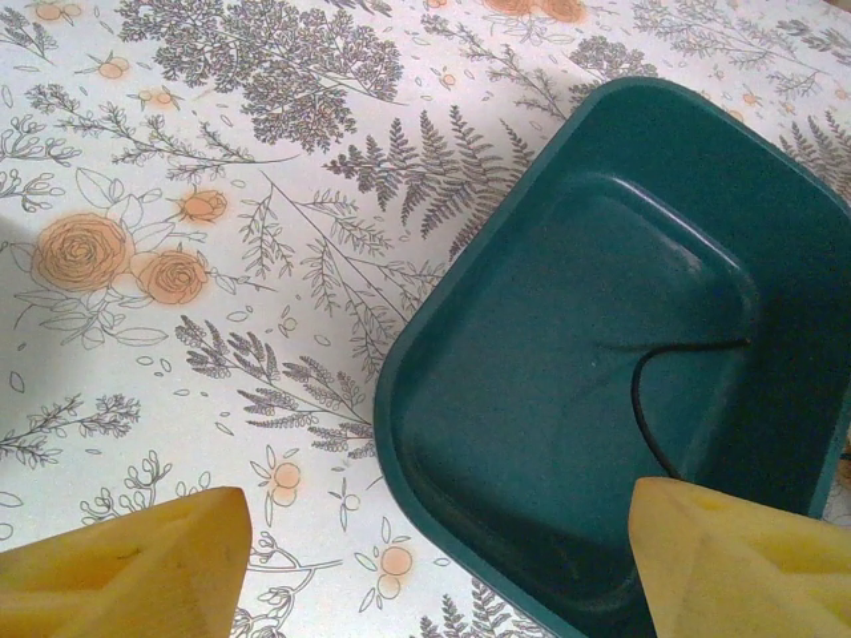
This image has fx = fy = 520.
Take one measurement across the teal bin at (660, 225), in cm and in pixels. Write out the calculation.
True span ≈ 16.4 cm
Edge pixels: (471, 244), (820, 509)
Span in the image = √((820 − 471)² + (509 − 244)²) = 438 px
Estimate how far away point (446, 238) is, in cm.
27.2
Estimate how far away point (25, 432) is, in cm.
20.2
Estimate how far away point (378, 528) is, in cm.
21.8
